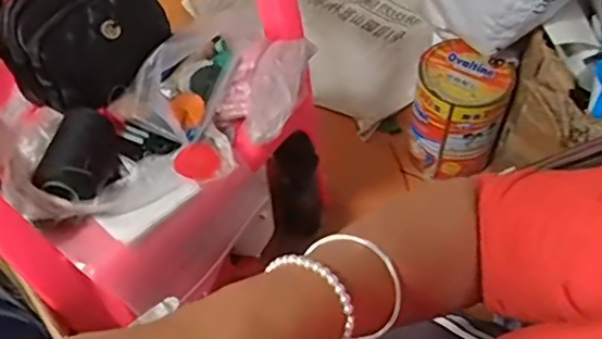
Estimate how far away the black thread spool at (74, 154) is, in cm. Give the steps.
Opposite edges: (103, 115), (61, 198)
Actual span ~ 10.9 cm
Span in pixels = sqrt((103 - 61)**2 + (198 - 115)**2) = 93 px
Focal length ~ 610 px
Distance from the camera = focal length * actual span / span in pixels = 610 * 10.9 / 93 = 71.5 cm
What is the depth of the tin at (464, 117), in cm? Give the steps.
Opposite edges: (461, 39), (461, 175)
Actual span ~ 23.7 cm
Span in pixels = 175 - 39 = 136 px
Distance from the camera = focal length * actual span / span in pixels = 610 * 23.7 / 136 = 106.3 cm
